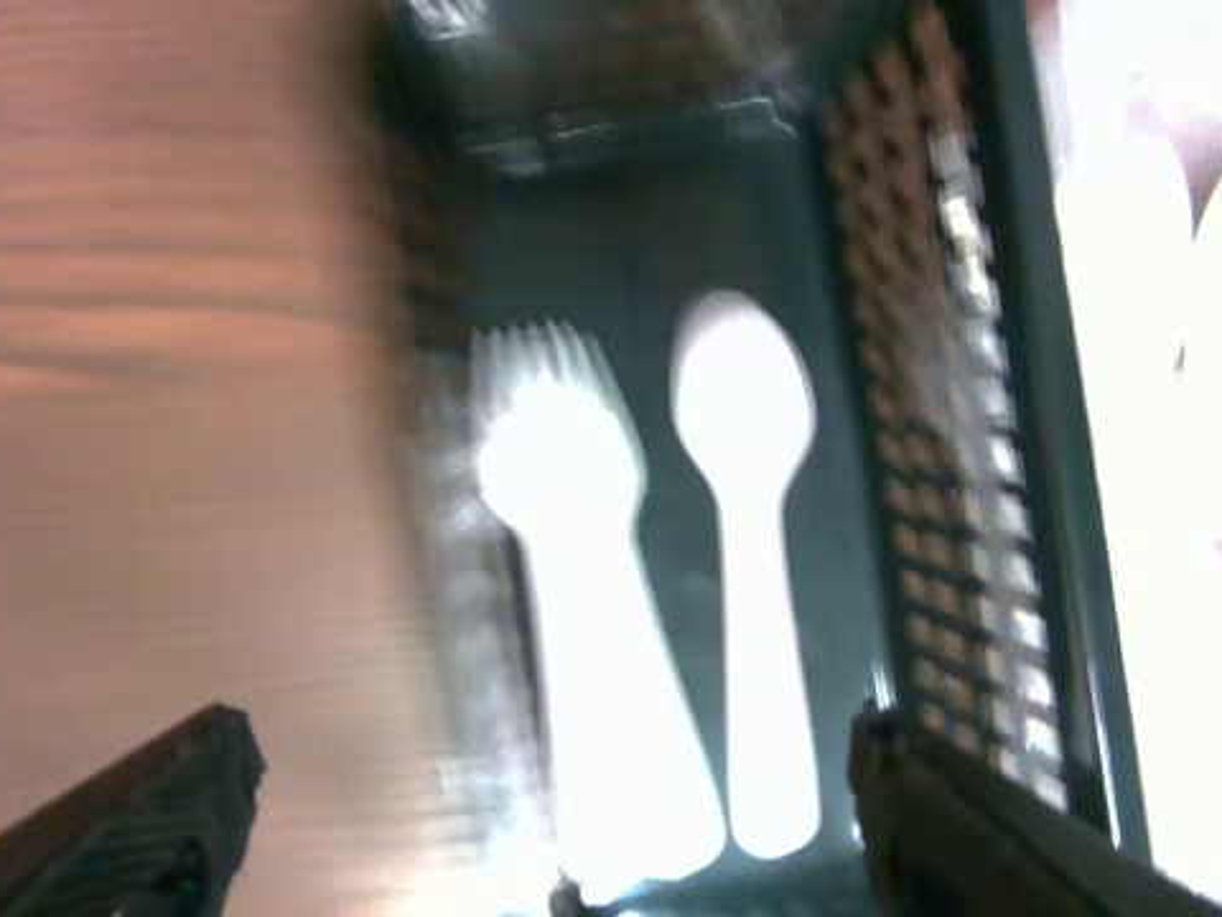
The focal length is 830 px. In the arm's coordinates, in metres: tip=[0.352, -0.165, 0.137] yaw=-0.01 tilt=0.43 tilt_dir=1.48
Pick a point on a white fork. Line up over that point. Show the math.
White fork: at (589, 625)
Going straight down, the gripper lands at: (523, 560)
Gap right in the image ~ 0.019 m
Gap up in the image ~ -0.019 m
Image right, in the arm's axes = (cos(yaw), sin(yaw)) = (cos(-0.01), sin(-0.01)) = (1.000, -0.010)
Image up, in the arm's axes = (-sin(yaw), cos(yaw)) = (0.010, 1.000)
Move = gap right * image right + gap up * image up = 0.019 * (1.000, -0.010) + (-0.019) * (0.010, 1.000) = (0.019, -0.019) m
Target = tip + move = (0.352, -0.165) + (0.019, -0.019) = (0.371, -0.184) m
Distance to move = sqrt(0.019**2 + (-0.019)**2) = 0.027 m
Lined up before the move (within 0.02 m)? 0.027 >= 0.02, so no
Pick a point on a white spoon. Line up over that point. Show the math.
White spoon: at (747, 561)
Going straight down, the gripper lands at: (523, 560)
Gap right in the image ~ 0.065 m
Gap up in the image ~ 0.001 m
Image right, in the arm's axes = (cos(yaw), sin(yaw)) = (cos(-0.01), sin(-0.01)) = (1.000, -0.010)
Image up, in the arm's axes = (-sin(yaw), cos(yaw)) = (0.010, 1.000)
Move = gap right * image right + gap up * image up = 0.065 * (1.000, -0.010) + 0.001 * (0.010, 1.000) = (0.065, 0.000) m
Target = tip + move = (0.352, -0.165) + (0.065, 0.000) = (0.417, -0.165) m
Distance to move = sqrt(0.065**2 + 0.000**2) = 0.065 m
Lined up before the move (within 0.02 m)? 0.065 >= 0.02, so no
